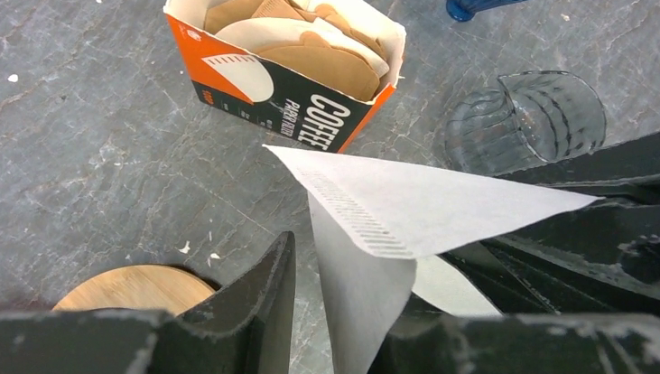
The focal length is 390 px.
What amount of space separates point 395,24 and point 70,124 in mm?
275

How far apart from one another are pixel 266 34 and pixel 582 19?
0.362 metres

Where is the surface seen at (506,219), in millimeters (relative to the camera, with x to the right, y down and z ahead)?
(33, 6, 74)

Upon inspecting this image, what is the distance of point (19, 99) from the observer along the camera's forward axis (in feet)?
1.041

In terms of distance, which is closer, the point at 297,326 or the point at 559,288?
the point at 559,288

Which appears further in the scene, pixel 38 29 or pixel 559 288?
pixel 38 29

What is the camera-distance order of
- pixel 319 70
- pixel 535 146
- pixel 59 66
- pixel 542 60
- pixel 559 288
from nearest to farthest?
pixel 559 288
pixel 319 70
pixel 535 146
pixel 59 66
pixel 542 60

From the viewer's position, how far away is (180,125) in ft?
1.106

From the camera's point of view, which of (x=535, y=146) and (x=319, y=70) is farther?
(x=535, y=146)

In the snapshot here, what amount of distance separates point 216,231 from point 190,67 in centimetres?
13.5

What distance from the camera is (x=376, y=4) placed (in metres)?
0.386

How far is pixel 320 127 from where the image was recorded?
0.964 feet

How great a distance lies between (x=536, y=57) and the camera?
0.410 metres

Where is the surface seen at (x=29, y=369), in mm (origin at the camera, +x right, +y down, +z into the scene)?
(-24, 14, 30)

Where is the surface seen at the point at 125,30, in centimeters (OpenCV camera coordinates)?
(-18.2, -13.9, 34.0)

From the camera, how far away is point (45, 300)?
0.300 meters

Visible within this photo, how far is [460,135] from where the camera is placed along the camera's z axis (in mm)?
345

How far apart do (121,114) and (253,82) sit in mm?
142

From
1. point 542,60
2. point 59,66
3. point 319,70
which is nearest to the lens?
point 319,70

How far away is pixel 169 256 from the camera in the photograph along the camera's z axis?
0.321m

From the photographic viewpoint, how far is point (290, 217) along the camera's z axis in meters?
0.343

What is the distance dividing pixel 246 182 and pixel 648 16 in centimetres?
47.8

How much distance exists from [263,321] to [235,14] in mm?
253
